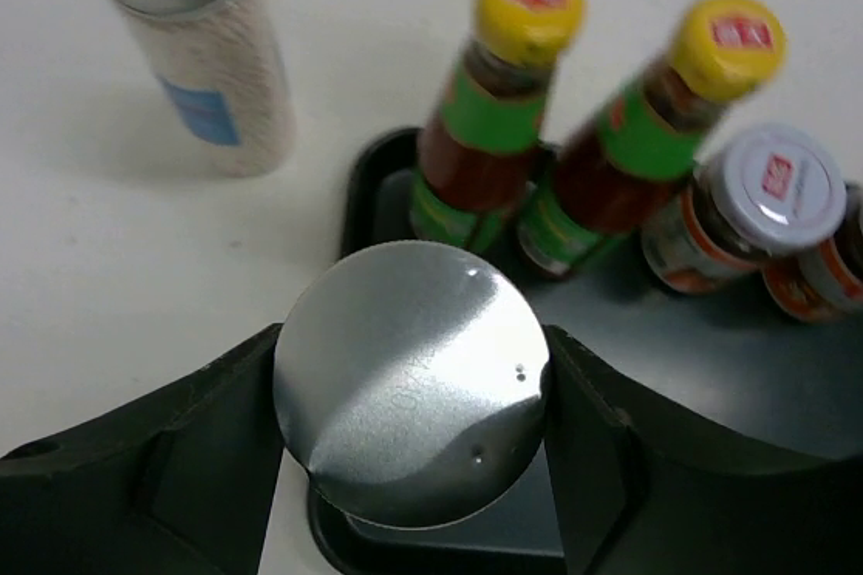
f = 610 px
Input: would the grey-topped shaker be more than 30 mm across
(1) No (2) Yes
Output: 2
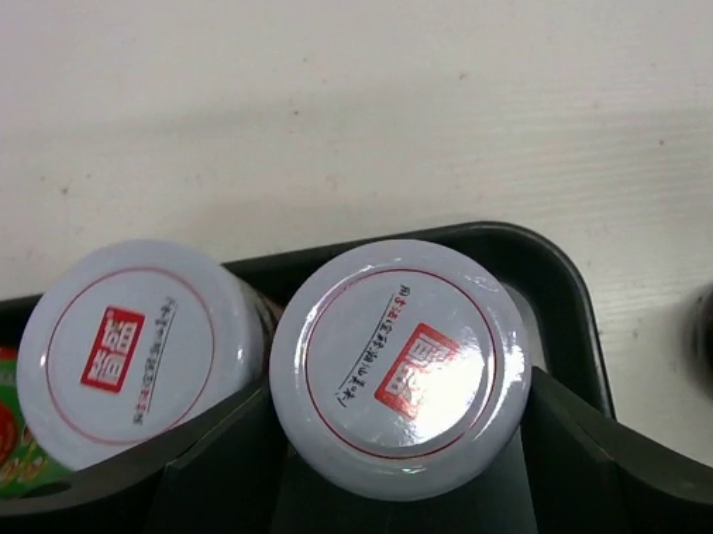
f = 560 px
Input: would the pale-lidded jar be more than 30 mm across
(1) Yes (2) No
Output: 1
